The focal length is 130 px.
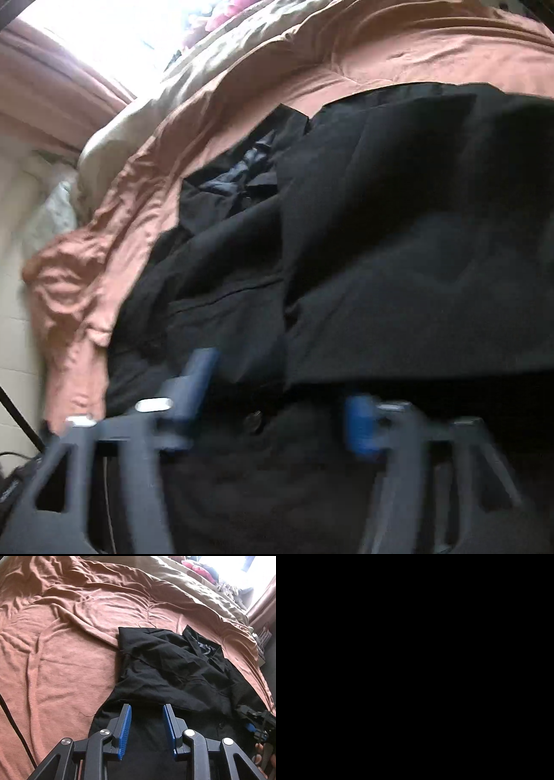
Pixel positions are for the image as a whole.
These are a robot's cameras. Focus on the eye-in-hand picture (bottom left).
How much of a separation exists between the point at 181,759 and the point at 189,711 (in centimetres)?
16.8

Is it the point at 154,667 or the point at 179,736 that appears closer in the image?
the point at 179,736

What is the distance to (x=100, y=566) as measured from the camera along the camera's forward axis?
458 mm

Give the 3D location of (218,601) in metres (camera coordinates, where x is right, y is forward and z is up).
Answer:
(0.566, 0.720, 0.488)

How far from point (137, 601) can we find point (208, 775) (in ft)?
1.638

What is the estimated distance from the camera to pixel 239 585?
119.2cm

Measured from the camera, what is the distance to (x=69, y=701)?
17.0 centimetres

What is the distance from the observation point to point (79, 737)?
0.144 m

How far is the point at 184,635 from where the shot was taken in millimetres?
358

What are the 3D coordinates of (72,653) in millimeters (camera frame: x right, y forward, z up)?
(-123, 223, 28)

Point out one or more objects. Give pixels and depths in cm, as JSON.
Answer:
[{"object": "rumpled rust-orange bedspread", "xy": [60, 632], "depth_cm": 23.9}, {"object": "black collared button shirt", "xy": [177, 675], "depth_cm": 25.7}]

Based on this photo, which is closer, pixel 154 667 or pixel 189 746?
pixel 189 746

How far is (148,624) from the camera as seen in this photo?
373 millimetres

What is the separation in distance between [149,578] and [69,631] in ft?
1.533

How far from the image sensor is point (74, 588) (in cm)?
35.1

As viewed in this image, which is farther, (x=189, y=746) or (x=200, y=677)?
(x=200, y=677)

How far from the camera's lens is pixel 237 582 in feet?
4.082

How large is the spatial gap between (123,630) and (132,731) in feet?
0.706
